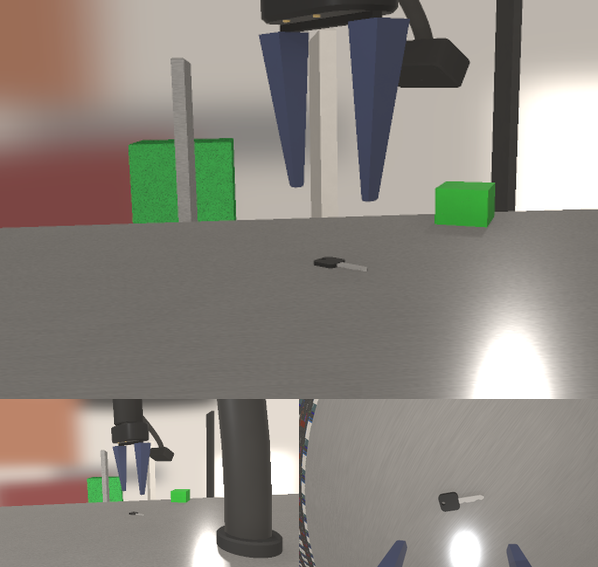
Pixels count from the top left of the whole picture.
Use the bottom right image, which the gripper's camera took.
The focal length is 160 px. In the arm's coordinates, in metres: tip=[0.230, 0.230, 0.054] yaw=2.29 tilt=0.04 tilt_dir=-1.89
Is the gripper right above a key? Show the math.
Key: pixel (455, 500)
Where the gripper would land: (459, 508)
Gap right in the picture ≈ -0.003 m
Gap up in the picture ≈ 0.010 m
Picture right, in the arm's axes = (cos(yaw), sin(yaw)) = (cos(2.29), sin(2.29)) = (-0.659, 0.752)
Picture up, in the arm's axes = (-sin(yaw), cos(yaw)) = (-0.752, -0.659)
Move = gap right × picture right + gap up × picture up = -0.003 × (-0.659, 0.752) + 0.010 × (-0.752, -0.659) = (-0.006, -0.009) m
Goal = tip + move = (0.230, 0.230) + (-0.006, -0.009) = (0.224, 0.221) m
Distance to move = √((-0.006)² + (-0.009)²) = 0.011 m
Lined up (within 0.02 m)? 0.011 < 0.02, so yes
